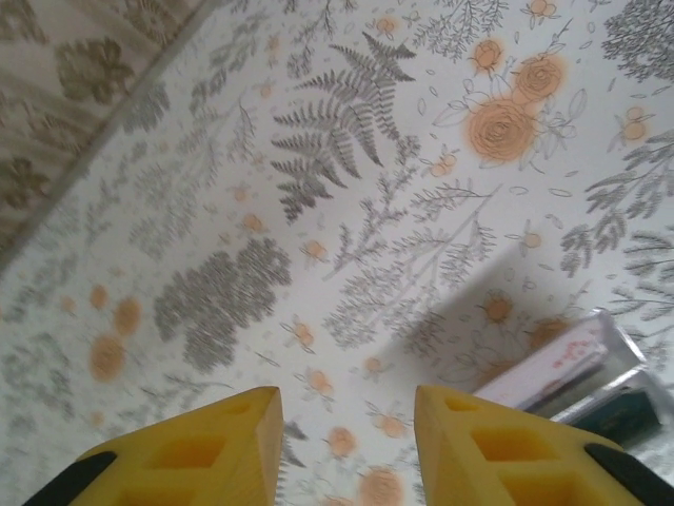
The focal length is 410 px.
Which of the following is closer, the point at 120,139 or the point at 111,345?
the point at 111,345

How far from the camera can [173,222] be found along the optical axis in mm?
352

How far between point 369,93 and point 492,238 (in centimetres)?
14.2

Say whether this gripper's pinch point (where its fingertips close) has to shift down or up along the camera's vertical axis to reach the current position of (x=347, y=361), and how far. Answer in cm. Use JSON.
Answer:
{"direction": "down", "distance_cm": 4.1}

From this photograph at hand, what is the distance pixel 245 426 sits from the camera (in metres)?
0.071

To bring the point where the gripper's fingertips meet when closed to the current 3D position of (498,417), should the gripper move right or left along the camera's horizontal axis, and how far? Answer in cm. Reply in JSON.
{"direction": "right", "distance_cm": 2.6}

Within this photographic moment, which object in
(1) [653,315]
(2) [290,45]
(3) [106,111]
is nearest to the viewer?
(1) [653,315]

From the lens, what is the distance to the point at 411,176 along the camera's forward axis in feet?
0.955

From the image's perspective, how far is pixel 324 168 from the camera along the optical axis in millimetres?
313

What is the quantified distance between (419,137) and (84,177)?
32.0 cm

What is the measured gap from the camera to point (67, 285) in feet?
1.254

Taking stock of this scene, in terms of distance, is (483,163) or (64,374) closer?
(483,163)

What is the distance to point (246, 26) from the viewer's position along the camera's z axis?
35.4 centimetres

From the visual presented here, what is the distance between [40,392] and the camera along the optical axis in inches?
14.77

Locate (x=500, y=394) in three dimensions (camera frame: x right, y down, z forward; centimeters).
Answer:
(7.9, 7.0, 20.2)

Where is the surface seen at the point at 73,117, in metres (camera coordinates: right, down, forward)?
(-0.252, -0.128, 0.383)

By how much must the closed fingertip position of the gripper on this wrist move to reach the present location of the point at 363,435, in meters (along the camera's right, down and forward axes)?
(0.014, 0.090, 0.185)

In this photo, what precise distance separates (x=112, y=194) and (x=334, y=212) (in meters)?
0.222

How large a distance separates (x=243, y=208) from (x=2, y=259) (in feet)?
0.929

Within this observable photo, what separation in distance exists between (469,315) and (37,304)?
0.396 metres

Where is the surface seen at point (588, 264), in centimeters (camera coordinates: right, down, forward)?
(15.1, 0.6, 24.9)

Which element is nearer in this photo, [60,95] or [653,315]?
[653,315]

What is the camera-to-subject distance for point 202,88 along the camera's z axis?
1.184ft

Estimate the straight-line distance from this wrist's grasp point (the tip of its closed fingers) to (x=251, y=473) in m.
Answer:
0.032

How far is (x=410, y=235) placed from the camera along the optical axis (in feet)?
0.938

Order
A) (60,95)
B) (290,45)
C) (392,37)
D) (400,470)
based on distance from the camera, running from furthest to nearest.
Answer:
(60,95) > (290,45) > (392,37) > (400,470)

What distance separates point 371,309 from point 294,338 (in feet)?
0.205
